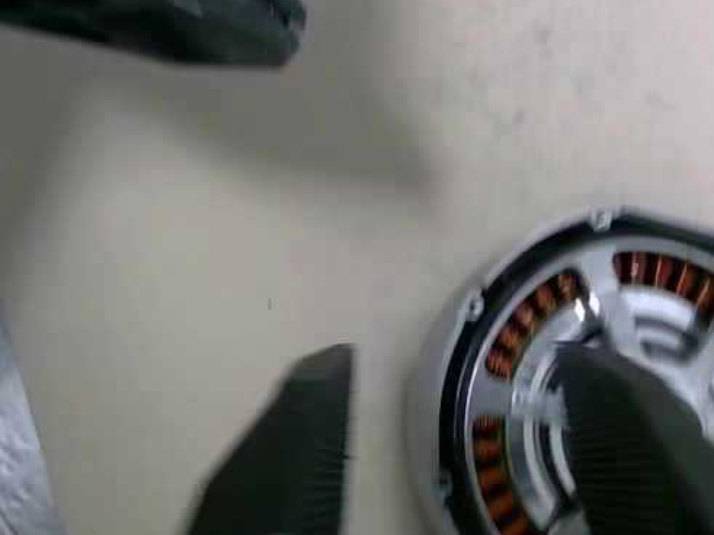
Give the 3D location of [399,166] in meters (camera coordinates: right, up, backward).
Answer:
(0.011, 0.025, -0.143)

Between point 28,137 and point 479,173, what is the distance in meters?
0.106

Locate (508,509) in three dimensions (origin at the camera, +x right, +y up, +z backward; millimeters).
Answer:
(30, -49, -111)

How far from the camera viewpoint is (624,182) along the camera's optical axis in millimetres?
151

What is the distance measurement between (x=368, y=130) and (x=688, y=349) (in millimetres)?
90

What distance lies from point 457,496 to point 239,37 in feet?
0.302

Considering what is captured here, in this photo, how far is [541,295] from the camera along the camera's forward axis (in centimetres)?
11.9

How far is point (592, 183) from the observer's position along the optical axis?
14.9cm

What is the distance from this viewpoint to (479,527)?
110 mm

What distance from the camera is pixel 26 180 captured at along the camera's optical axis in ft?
0.438

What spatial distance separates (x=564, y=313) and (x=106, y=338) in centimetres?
10.0

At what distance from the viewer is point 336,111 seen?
143mm

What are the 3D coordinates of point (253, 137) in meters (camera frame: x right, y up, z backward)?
(-0.024, 0.031, -0.140)

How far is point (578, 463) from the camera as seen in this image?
0.094 m

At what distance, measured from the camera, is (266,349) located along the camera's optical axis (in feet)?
0.432

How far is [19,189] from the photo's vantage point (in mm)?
133

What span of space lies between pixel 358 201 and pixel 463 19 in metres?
0.058

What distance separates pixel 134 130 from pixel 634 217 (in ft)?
0.378
